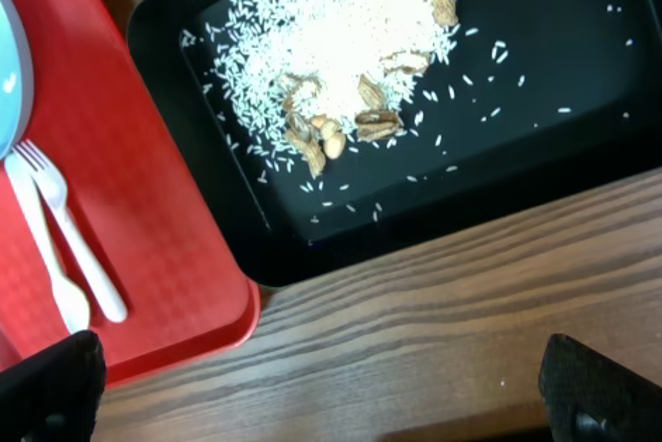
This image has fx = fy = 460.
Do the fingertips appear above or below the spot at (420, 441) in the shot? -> above
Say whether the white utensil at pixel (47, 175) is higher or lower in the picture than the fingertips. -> higher
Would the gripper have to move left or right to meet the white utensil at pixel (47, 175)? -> left
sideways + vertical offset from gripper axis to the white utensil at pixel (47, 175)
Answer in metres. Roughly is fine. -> left by 0.21 metres, down by 0.06 metres
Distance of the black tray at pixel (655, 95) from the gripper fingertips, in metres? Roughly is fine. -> approximately 0.24 metres
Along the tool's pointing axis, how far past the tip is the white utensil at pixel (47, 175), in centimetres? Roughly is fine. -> approximately 25 centimetres
